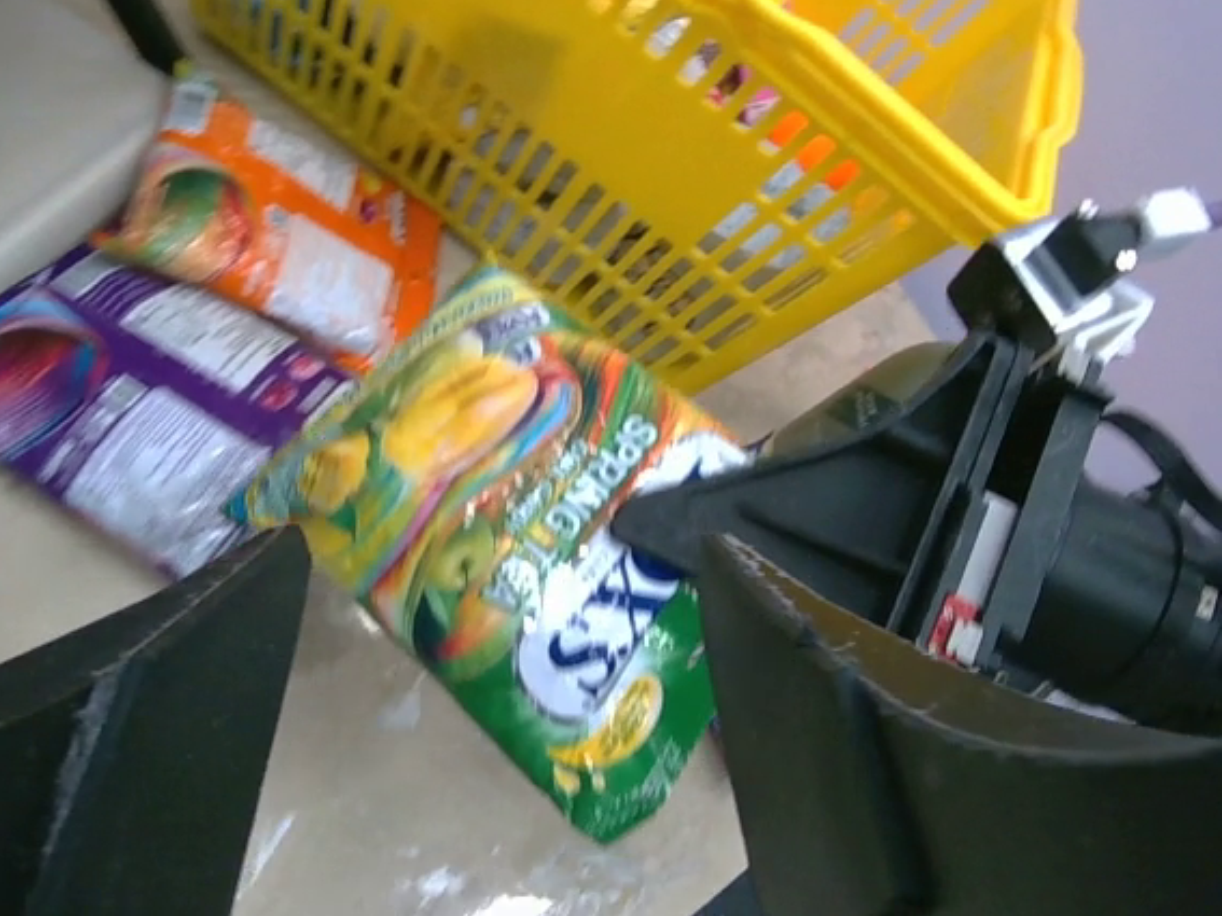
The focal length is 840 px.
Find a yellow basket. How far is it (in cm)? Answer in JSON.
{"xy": [438, 22], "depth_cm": 40.3}
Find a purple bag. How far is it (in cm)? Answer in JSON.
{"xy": [108, 382], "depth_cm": 34.2}
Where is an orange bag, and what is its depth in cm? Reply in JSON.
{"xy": [246, 210], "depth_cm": 40.2}
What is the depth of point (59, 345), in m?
0.343
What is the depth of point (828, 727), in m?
0.084
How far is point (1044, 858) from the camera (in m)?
0.053
